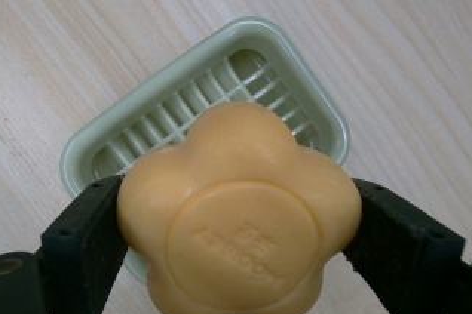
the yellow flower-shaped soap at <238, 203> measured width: 53 mm.
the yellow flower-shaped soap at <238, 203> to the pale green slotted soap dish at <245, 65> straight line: 113 mm.
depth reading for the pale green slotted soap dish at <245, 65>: 163 mm.
